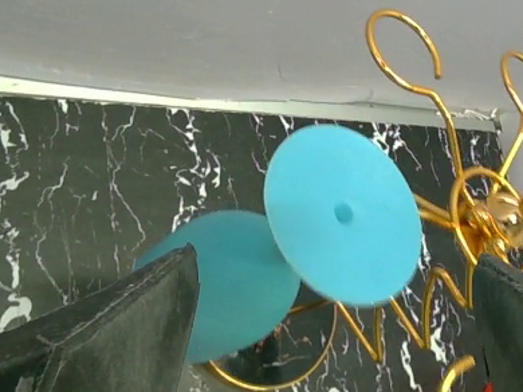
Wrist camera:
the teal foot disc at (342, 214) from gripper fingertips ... 6.2 centimeters
